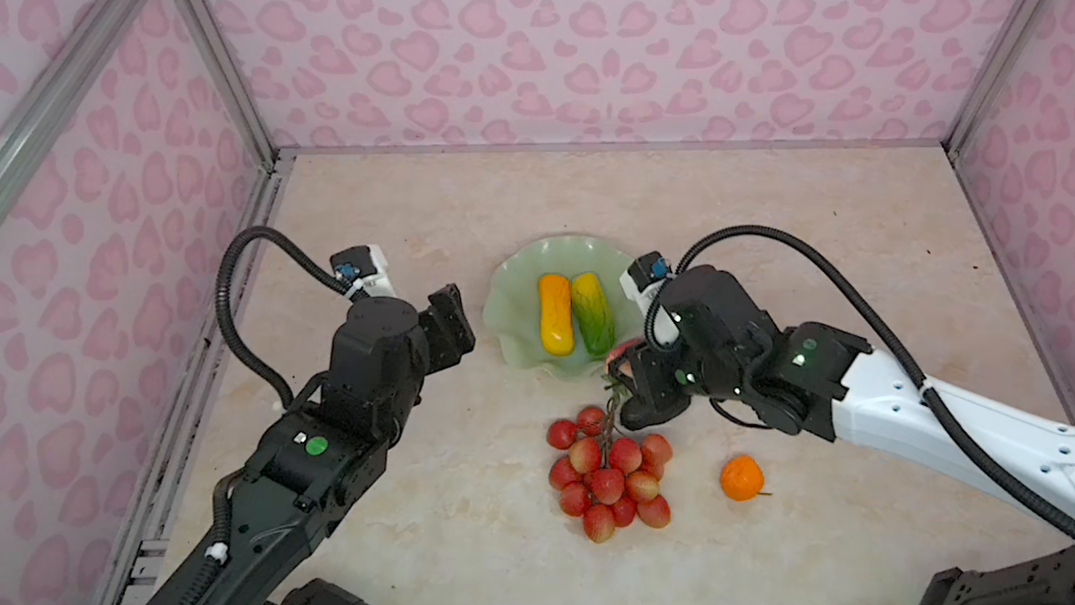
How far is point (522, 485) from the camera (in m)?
0.873
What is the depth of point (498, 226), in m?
1.133
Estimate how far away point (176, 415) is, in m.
0.985
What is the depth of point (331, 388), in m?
0.576
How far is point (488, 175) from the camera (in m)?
1.207
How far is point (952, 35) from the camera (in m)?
1.109
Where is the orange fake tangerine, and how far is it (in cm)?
(742, 478), 83.8 cm
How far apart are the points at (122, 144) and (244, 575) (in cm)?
64.2
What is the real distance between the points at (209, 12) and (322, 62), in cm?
16.8
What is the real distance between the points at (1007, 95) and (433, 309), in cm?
97.5
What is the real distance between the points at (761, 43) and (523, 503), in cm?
74.6
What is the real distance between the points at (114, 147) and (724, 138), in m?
0.911
